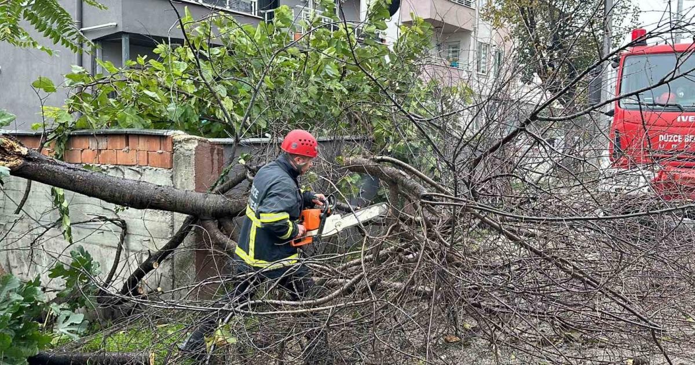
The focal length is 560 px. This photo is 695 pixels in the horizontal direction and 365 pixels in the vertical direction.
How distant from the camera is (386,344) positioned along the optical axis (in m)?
2.71

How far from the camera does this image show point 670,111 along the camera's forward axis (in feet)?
23.4

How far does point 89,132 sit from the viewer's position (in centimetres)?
505

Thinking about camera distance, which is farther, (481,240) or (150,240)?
(150,240)

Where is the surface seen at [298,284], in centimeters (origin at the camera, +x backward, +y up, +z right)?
(-376, -69, -33)

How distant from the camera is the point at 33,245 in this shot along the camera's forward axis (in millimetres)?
5359

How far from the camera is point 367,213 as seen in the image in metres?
3.79

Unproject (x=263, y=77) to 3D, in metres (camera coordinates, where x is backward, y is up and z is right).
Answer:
(-4.50, 0.84, -0.67)

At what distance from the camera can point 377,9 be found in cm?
549

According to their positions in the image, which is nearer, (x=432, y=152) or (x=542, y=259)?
(x=542, y=259)

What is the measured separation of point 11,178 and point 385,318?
15.4 ft

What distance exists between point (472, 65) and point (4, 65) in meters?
12.2

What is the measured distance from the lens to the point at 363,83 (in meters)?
5.78

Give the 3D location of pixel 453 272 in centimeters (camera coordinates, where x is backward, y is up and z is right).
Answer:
(-309, -49, 58)

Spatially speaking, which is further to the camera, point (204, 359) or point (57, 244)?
point (57, 244)

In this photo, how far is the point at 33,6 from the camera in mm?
5383

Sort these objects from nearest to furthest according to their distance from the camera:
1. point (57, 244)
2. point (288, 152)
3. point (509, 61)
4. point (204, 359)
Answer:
point (204, 359) → point (288, 152) → point (509, 61) → point (57, 244)

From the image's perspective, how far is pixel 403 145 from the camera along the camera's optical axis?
212 inches

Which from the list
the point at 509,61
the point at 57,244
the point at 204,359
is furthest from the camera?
the point at 57,244

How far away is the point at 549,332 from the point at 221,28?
4.01 metres

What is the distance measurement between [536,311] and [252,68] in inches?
139

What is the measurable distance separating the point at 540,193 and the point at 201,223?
2561mm

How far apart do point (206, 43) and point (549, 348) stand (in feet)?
13.3
